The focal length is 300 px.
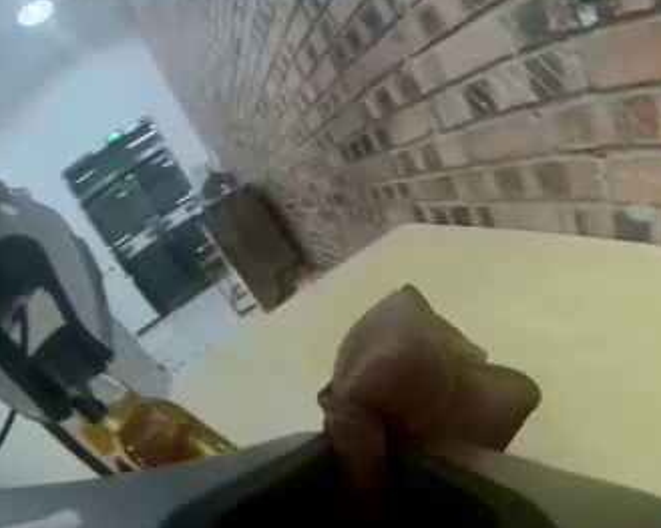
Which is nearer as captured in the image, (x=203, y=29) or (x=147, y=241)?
(x=203, y=29)

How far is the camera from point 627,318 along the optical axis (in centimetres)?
18.4

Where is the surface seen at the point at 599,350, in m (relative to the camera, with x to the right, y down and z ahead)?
(0.212, 0.067, 0.180)

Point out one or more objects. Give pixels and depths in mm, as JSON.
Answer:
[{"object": "bunched brown cloth", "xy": [426, 376], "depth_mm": 94}]

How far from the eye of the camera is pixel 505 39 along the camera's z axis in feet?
0.858

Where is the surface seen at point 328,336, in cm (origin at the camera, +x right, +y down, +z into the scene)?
(-0.4, 10.3, 42.6)

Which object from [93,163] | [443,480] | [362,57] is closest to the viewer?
[443,480]

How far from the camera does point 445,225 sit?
56.2 cm

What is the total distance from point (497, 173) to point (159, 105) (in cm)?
588.6

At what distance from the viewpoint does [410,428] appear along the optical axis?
0.299 feet

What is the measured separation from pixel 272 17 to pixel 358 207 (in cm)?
57.1

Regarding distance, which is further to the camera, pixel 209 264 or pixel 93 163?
pixel 93 163

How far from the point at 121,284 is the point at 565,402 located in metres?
5.981

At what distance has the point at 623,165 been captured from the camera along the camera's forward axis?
0.221 m

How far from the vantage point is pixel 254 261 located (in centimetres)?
199.2

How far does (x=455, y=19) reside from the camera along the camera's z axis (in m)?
0.297

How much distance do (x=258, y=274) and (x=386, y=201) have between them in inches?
56.72

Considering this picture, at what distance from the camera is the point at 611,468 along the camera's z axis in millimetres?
111
